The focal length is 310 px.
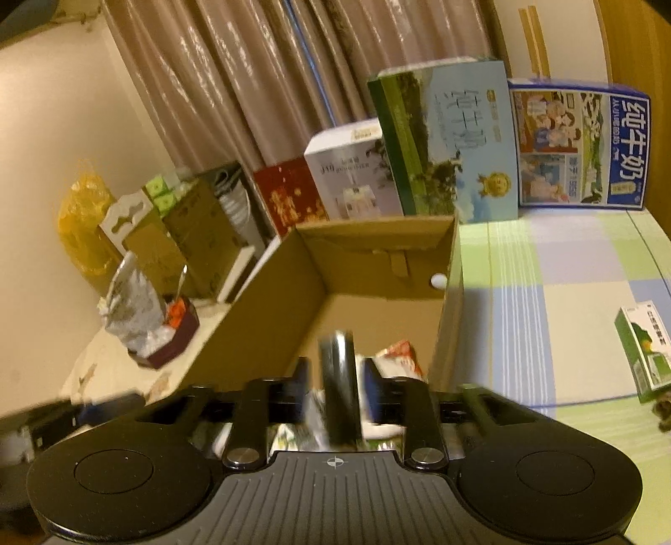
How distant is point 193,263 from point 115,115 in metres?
1.184

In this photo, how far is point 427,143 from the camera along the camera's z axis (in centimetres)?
42.1

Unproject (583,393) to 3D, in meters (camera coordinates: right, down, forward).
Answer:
(0.263, 0.109, 0.241)

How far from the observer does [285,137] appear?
1419mm

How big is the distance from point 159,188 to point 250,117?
55.6cm

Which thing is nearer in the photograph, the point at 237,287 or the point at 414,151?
the point at 414,151

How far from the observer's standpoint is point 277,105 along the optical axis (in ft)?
4.280

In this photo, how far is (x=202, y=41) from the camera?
105.2 cm

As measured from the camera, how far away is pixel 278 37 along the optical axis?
103.4cm

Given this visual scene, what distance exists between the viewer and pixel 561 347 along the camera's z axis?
29.0 cm

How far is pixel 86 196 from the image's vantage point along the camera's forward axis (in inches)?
41.75

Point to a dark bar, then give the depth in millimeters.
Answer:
[340, 390], 125 millimeters

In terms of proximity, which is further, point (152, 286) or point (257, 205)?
point (257, 205)

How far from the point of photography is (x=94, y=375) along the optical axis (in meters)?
1.023

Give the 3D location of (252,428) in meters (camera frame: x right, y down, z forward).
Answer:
(-0.020, 0.033, 0.067)

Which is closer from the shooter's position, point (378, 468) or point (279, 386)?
point (378, 468)

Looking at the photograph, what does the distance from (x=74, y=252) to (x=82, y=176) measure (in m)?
0.378

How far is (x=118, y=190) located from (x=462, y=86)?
175.2 cm
